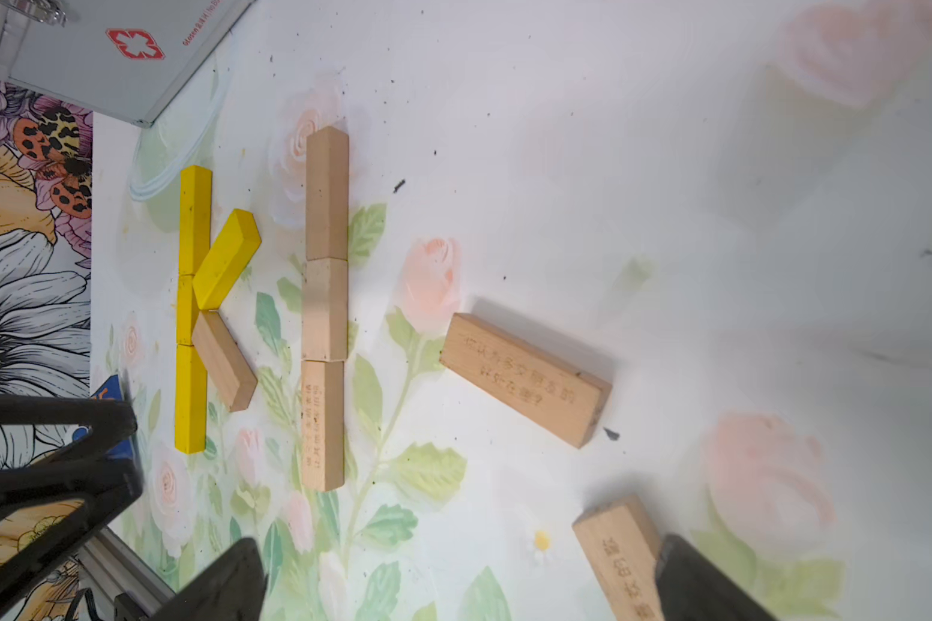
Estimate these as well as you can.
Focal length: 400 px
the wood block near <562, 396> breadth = 2.6 centimeters.
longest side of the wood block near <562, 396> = 7.5 centimeters.
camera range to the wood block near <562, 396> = 16.2 centimeters.
